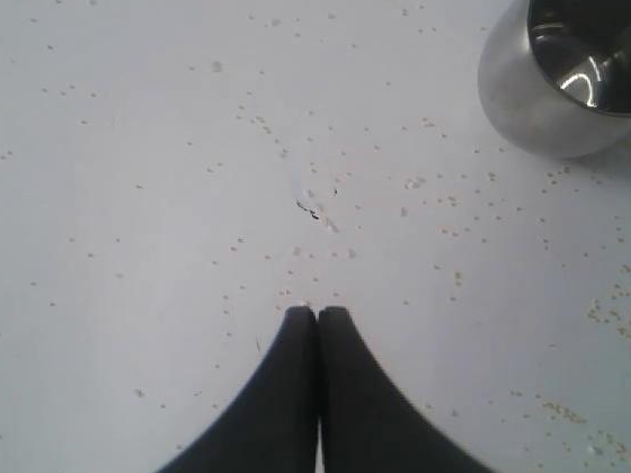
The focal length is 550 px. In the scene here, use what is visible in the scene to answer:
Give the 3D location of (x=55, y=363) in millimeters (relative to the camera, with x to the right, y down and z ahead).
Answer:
(-125, 60, 272)

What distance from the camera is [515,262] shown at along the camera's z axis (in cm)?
26.8

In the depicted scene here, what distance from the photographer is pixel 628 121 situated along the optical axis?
0.650 feet

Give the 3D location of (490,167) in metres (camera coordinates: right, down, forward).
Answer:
(0.086, -0.034, 0.272)

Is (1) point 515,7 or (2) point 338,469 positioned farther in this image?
(1) point 515,7

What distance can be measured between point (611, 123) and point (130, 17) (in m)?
0.232

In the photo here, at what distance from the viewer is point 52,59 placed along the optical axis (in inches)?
11.16

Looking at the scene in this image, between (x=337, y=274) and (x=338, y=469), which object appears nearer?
(x=338, y=469)

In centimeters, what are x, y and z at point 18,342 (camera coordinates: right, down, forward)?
(-14.4, 5.1, 27.3)

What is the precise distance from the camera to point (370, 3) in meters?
0.280

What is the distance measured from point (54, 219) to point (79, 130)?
0.153 ft

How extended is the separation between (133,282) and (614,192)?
236 mm

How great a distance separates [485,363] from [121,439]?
0.570 ft

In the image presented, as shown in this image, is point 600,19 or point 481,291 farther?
point 481,291

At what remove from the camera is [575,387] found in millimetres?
263

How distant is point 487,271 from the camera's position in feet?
0.879

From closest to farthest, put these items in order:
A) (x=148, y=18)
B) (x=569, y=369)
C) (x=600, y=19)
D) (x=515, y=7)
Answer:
(x=515, y=7), (x=600, y=19), (x=569, y=369), (x=148, y=18)

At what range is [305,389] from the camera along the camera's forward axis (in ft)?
0.282

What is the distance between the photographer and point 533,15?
0.681ft

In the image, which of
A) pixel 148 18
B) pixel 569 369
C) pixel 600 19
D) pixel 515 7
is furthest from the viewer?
pixel 148 18

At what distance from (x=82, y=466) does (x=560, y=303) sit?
0.236 metres

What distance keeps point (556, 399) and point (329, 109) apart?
0.566 feet

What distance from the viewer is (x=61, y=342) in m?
0.272
